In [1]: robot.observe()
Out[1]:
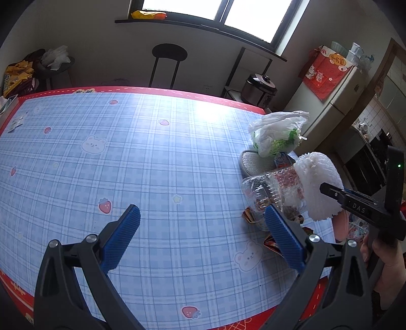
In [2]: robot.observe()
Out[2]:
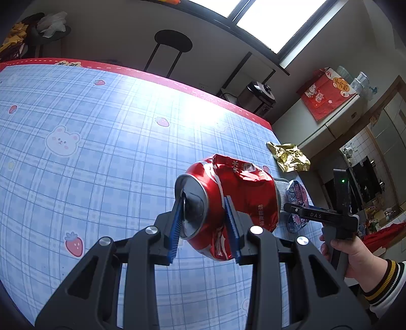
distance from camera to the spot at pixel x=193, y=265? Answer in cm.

17.5

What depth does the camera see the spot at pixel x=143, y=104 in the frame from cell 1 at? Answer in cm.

41.1

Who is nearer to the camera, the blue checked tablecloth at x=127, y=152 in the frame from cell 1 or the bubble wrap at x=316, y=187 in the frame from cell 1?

bubble wrap

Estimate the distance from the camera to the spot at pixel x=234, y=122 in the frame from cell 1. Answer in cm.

47.7

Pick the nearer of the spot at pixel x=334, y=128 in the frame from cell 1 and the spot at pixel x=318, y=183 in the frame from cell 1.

spot at pixel x=318, y=183 in the frame from cell 1

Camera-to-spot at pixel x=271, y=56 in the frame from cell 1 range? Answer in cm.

115.8

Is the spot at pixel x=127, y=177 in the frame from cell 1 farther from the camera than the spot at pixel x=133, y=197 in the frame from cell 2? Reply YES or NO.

YES

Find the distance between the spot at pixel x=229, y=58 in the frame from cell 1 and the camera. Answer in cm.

113.3

